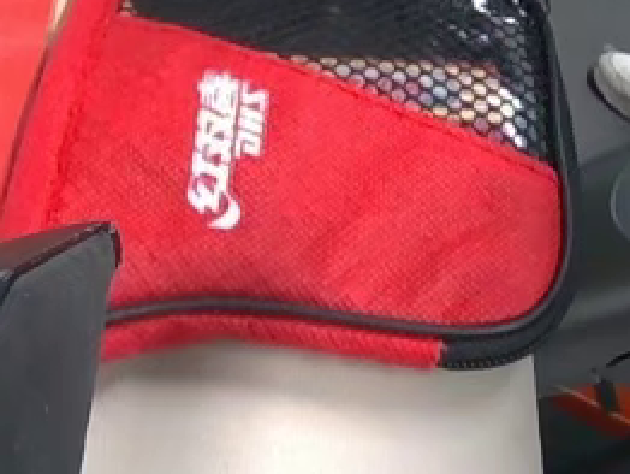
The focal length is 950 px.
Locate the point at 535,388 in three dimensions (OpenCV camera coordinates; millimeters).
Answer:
(51, 35, 220)

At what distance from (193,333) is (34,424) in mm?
111

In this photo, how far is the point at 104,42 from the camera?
21.1 centimetres

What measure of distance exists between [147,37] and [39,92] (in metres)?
0.027

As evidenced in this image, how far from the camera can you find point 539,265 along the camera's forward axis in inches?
8.21

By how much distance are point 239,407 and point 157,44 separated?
0.268 feet

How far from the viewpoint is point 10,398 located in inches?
2.93

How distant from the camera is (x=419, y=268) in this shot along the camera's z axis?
0.201 meters

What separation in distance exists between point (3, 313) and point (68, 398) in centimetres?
1.6

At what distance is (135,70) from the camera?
0.678 ft

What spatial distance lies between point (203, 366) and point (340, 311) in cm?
3.2

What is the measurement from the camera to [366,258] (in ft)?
0.654

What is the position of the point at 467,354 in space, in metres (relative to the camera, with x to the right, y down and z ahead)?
(0.032, 0.024, 0.197)

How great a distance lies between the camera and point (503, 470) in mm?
206

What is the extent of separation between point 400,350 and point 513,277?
0.103 feet

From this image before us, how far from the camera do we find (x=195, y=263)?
0.189 m

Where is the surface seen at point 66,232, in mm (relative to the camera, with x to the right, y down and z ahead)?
(-26, -1, 101)

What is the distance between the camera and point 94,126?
0.200 meters
